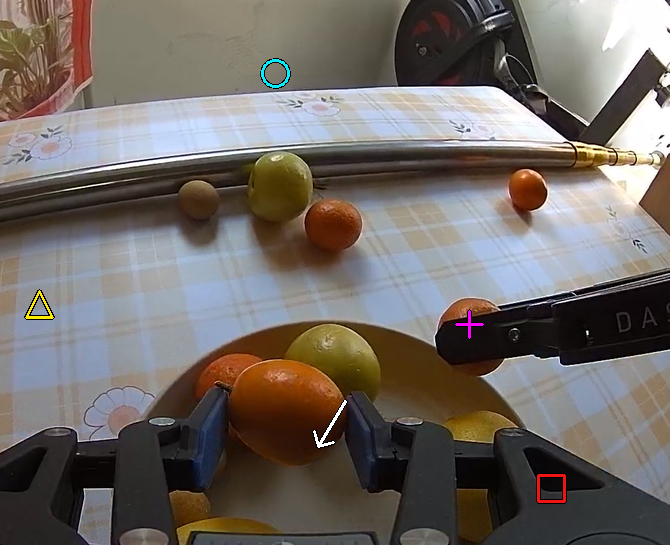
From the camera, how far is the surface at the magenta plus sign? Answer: about 17.9 cm
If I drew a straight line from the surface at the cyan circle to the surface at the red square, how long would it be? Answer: about 154.9 cm
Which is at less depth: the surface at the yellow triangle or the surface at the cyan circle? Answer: the surface at the yellow triangle
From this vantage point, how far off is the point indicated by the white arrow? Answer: about 13.3 cm
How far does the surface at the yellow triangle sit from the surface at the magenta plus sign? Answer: about 23.4 cm
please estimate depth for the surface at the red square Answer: about 8.0 cm
